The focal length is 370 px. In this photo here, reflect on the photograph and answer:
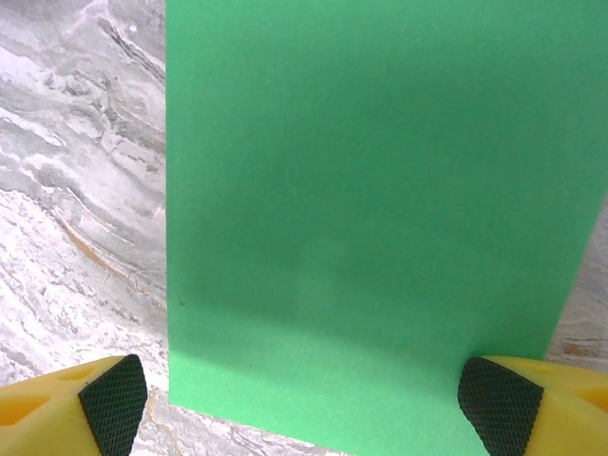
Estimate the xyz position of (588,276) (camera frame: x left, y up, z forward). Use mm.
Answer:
(-60, -10, 78)

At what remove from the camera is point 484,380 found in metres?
0.087

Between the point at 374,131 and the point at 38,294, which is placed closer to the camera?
the point at 374,131

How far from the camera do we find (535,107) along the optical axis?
0.071m

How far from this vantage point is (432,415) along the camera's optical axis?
3.79 inches

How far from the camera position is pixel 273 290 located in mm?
96

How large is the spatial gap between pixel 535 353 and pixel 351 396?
0.046 meters

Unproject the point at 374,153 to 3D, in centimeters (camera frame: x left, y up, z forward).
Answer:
(-1.5, 1.6, 8.1)

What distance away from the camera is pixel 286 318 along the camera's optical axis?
98 mm

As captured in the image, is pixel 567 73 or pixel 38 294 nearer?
pixel 567 73

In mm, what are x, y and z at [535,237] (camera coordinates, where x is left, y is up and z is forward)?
(-49, -2, 78)

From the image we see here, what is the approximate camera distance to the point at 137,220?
0.328ft

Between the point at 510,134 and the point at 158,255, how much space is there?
9.0 centimetres

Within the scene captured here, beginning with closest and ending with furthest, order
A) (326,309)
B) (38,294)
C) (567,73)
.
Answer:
(567,73) → (326,309) → (38,294)

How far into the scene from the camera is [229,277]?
0.098 m

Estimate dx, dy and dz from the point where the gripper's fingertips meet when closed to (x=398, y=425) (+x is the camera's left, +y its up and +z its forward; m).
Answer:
(-0.024, -0.018, 0.006)

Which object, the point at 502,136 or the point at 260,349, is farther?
the point at 260,349

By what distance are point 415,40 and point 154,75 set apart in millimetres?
59

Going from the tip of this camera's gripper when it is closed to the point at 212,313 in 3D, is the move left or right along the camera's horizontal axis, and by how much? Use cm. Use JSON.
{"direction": "left", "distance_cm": 2.7}

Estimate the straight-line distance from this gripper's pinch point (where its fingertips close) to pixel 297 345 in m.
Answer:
0.008

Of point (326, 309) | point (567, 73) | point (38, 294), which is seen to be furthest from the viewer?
point (38, 294)

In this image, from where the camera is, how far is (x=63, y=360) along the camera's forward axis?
0.123m

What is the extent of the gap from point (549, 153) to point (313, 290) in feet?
0.194

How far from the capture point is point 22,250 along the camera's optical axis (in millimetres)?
113

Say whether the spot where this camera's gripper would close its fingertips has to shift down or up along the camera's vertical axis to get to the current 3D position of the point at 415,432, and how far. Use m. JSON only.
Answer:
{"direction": "down", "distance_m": 0.020}

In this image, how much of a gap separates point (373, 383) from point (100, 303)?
8.3 centimetres
